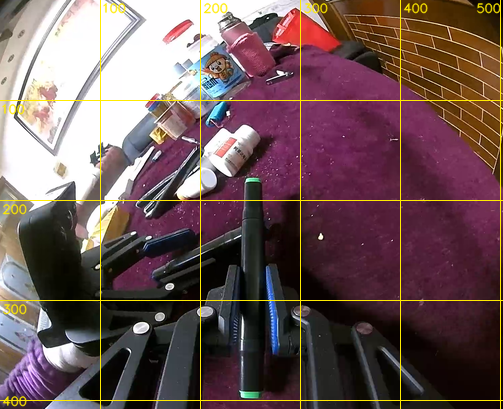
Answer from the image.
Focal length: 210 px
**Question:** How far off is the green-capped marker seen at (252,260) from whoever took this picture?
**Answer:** It's 12 centimeters away.

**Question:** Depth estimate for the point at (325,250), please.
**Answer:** It's 12 centimeters away.

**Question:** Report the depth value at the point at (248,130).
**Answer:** Roughly 22 centimeters.

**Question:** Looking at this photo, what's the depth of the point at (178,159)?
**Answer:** I'd say 40 centimeters.

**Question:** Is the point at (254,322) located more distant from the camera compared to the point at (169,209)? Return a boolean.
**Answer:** False

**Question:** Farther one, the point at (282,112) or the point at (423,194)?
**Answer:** The point at (282,112) is further.

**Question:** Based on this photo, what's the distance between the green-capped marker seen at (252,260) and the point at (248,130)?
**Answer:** Roughly 16 centimeters.

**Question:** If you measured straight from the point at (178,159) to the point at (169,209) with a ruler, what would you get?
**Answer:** approx 15 centimeters

